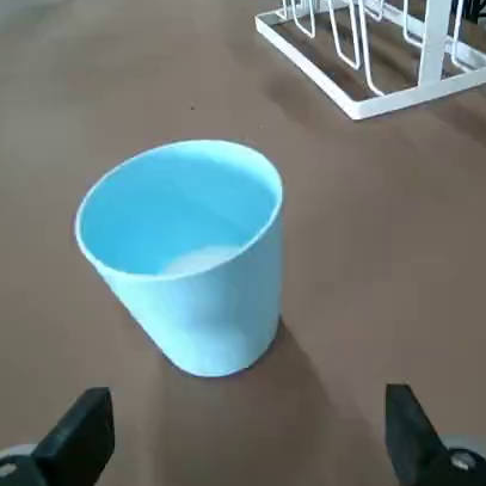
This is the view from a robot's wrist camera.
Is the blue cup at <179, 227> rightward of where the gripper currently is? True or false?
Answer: false
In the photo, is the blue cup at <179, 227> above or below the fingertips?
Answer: above
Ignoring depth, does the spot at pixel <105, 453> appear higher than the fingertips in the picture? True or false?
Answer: false
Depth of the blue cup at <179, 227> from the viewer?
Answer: ~8.6 in
